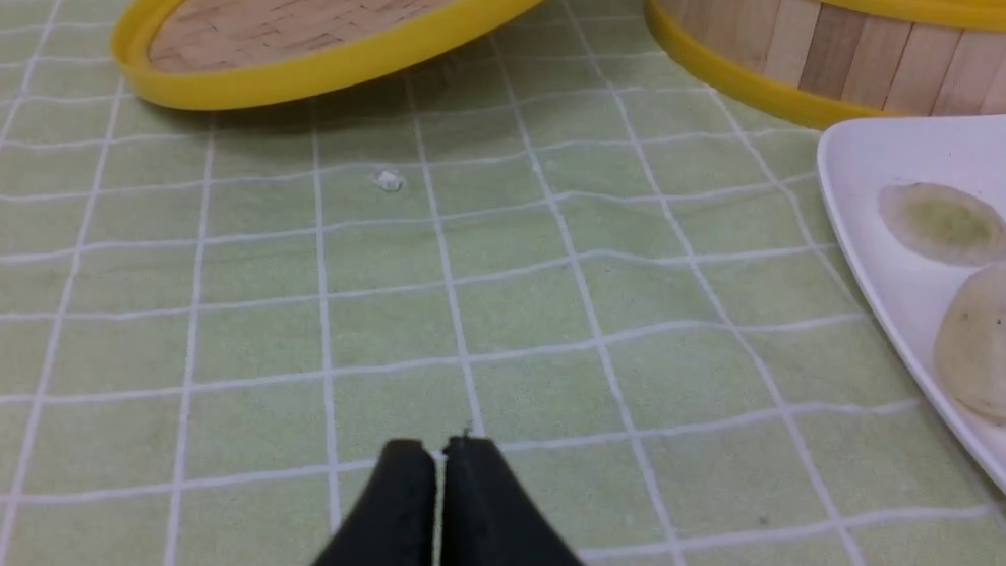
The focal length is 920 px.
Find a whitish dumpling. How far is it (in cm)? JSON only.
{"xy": [941, 222], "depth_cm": 33.2}
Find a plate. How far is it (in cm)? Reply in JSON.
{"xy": [996, 156], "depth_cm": 36.4}
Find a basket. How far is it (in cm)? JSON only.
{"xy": [846, 10], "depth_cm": 37.4}
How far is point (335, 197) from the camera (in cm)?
38.5
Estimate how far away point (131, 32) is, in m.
0.474
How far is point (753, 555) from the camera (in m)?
0.256
